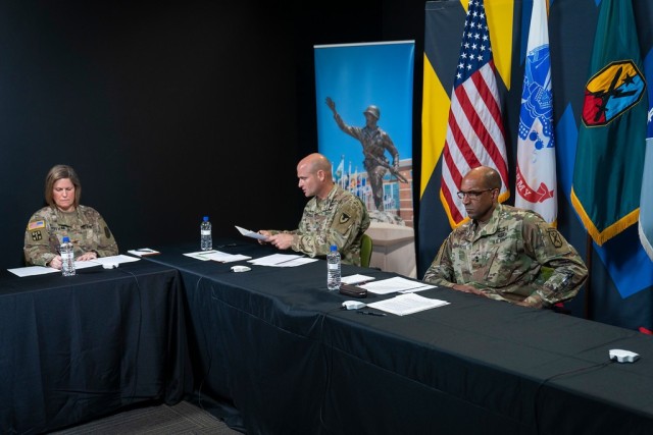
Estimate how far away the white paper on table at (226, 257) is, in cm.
384.2
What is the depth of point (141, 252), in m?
4.098
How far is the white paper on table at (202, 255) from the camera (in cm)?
395.1
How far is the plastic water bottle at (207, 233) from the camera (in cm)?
419.9
